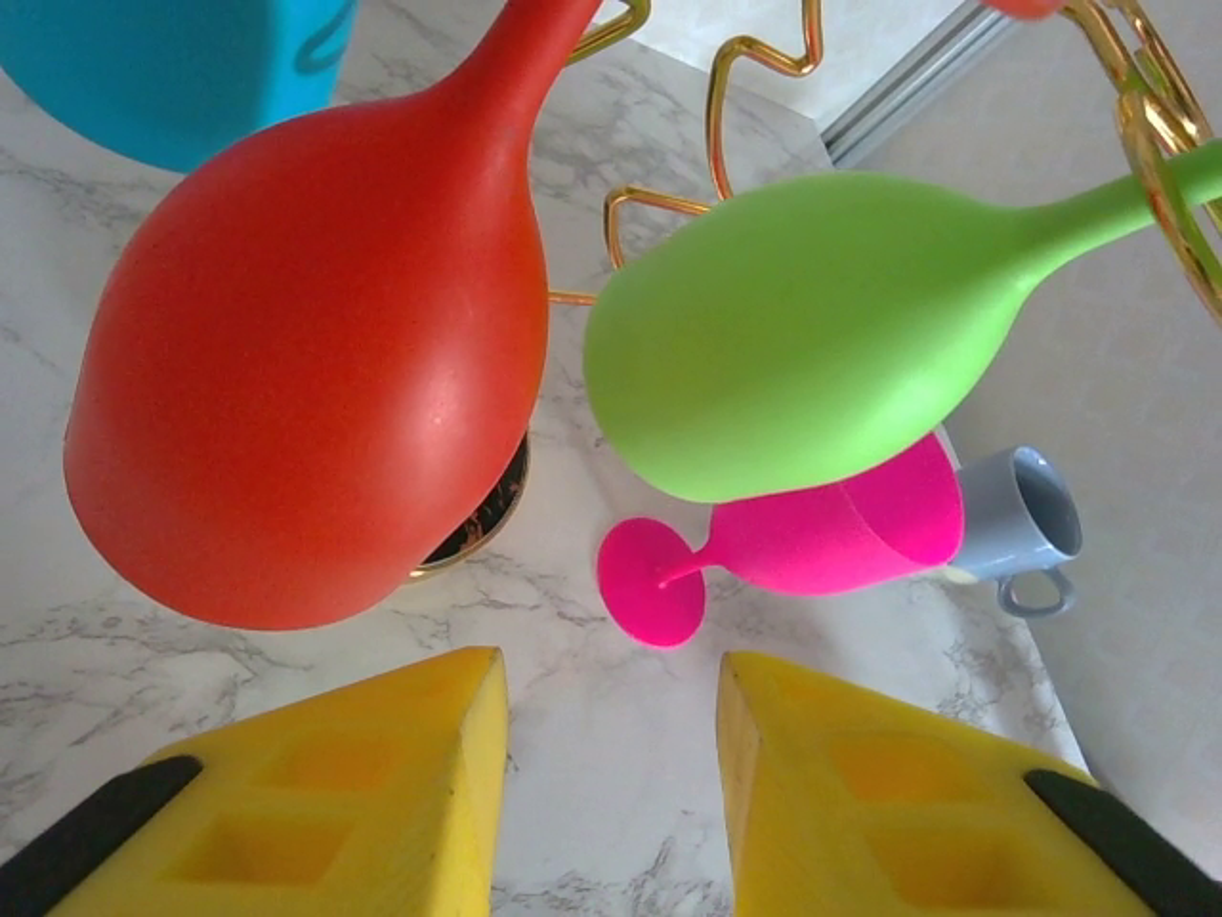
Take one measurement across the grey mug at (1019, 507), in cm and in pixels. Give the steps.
True span ≈ 13.1 cm
Edges: (1011, 615), (1025, 445)
Apparent span = √((1025 − 1011)² + (615 − 445)²) = 171 px
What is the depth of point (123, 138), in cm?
18.6
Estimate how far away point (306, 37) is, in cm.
17.9
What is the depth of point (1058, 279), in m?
0.676
